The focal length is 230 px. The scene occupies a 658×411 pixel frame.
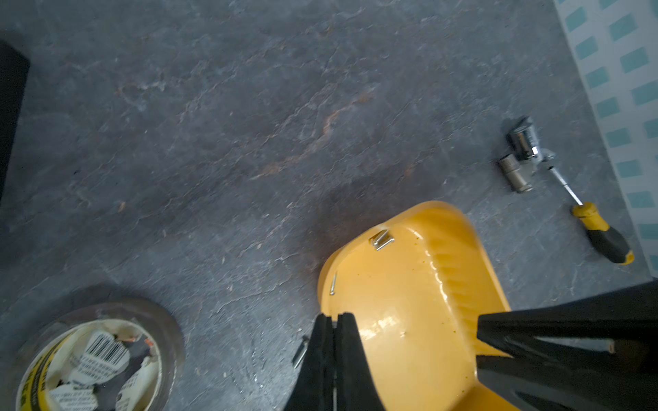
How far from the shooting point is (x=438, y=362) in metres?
0.258

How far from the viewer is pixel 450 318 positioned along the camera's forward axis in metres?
0.270

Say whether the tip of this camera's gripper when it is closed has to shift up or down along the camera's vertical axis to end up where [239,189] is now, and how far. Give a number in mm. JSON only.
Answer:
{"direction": "up", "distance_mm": 61}

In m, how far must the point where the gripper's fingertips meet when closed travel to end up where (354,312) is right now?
0.156

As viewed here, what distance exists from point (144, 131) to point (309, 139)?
153 mm

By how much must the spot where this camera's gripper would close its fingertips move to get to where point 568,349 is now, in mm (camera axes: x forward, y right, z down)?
(25, 125, 23)

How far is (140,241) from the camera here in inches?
7.71

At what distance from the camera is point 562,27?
43.4cm

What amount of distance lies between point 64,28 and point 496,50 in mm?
533

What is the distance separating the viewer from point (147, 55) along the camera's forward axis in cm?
21.6

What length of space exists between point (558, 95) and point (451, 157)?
0.280 meters

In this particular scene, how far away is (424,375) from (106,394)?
0.283 metres

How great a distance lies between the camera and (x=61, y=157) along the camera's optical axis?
0.616ft

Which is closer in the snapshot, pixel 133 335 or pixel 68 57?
pixel 133 335

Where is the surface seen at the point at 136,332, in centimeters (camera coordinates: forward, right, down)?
(17.6, -15.0, 9.5)

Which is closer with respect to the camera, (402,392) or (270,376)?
(270,376)

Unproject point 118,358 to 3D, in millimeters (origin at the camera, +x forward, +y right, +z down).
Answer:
(173, -160, 112)

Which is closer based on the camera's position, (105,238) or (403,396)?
(105,238)

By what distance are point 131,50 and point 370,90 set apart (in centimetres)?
24.7

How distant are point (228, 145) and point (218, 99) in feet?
0.149

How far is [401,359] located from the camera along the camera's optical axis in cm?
24.6

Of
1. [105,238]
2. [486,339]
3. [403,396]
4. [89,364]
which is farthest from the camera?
[403,396]

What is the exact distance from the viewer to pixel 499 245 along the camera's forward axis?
31.4 centimetres

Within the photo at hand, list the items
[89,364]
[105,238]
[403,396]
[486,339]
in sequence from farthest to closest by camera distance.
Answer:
1. [403,396]
2. [105,238]
3. [89,364]
4. [486,339]

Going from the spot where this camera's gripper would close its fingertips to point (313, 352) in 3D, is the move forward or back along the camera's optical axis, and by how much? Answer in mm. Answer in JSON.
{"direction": "back", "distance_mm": 23}

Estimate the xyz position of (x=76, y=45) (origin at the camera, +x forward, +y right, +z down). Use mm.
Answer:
(201, -223, -128)

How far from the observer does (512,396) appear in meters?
0.111
